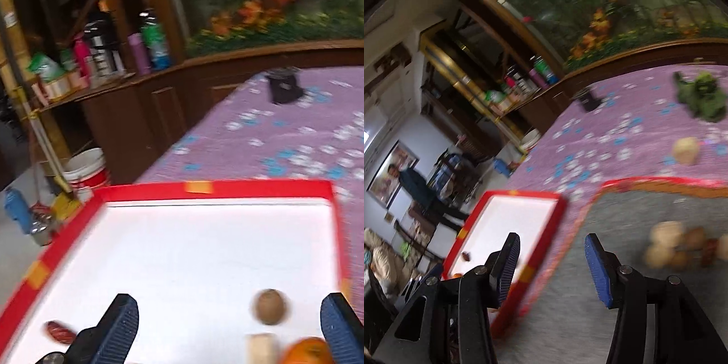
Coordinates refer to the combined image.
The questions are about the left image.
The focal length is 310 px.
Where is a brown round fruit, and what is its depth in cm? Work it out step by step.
Location: (270, 307)
Endpoints: (251, 307), (288, 307)
Apparent span = 288 − 251 = 37 px
True span ≈ 2.4 cm
Depth = focal length × true span ÷ apparent span = 310 × 2.4 ÷ 37 = 20.1 cm
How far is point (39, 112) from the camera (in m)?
1.67
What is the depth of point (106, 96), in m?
1.44
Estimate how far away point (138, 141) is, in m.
1.58
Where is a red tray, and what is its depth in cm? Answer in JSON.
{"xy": [214, 187], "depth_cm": 30.9}
